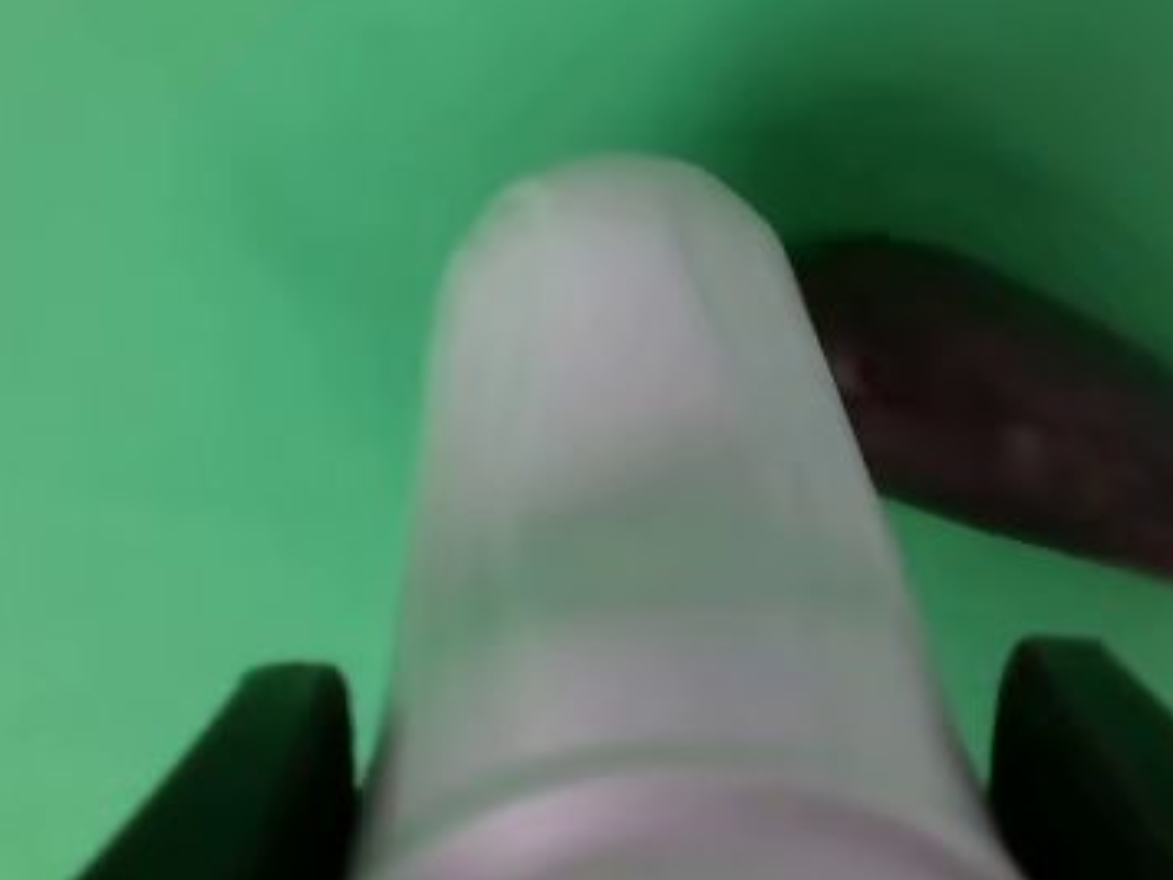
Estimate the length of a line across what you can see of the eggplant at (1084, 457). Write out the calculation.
True size ≈ 4.0 cm
Endpoints: (1052, 544), (1128, 340)
Size in the image = √((1128 − 1052)² + (544 − 340)²) = 218 px
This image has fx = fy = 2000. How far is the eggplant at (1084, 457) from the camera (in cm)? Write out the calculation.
Depth = focal length × true size ÷ size in the image = 2000 × 4.0 ÷ 218 = 36.7 cm
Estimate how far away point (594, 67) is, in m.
0.345
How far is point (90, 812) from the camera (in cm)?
35.2
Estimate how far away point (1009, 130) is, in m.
0.371
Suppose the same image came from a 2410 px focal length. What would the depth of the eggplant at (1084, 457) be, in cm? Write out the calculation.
Depth = focal length × true size ÷ size in the image = 2410 × 4.0 ÷ 218 = 44.2 cm
